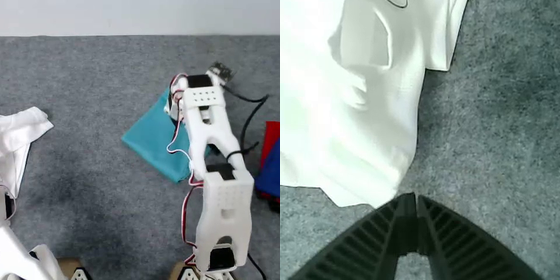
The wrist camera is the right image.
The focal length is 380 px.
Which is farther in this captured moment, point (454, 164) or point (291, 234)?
point (291, 234)

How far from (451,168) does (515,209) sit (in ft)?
0.130

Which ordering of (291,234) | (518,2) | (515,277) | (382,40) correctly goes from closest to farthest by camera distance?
(515,277)
(382,40)
(518,2)
(291,234)

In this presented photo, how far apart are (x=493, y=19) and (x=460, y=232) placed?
120 millimetres

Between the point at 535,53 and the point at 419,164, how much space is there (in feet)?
0.267

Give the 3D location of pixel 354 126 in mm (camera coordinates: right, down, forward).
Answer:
(-26, -5, 155)

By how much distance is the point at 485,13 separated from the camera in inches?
7.31

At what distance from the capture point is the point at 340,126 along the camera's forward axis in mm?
153

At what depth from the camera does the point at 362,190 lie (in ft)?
0.545

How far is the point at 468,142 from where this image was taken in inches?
7.78

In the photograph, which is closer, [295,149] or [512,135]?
[295,149]

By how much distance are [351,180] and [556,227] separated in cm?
10.9

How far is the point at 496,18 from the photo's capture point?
0.185 m

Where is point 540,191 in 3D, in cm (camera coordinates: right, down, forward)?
(6.2, 2.6, 19.5)

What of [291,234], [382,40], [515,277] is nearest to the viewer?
[515,277]

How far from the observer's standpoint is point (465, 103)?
195 mm

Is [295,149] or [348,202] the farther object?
[348,202]

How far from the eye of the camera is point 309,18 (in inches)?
5.17

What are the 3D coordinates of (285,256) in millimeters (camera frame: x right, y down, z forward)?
(-78, 68, 229)

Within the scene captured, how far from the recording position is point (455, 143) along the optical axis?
0.199 m

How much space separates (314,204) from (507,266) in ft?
0.508

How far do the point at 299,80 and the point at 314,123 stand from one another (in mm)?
18

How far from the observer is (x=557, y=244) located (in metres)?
0.198
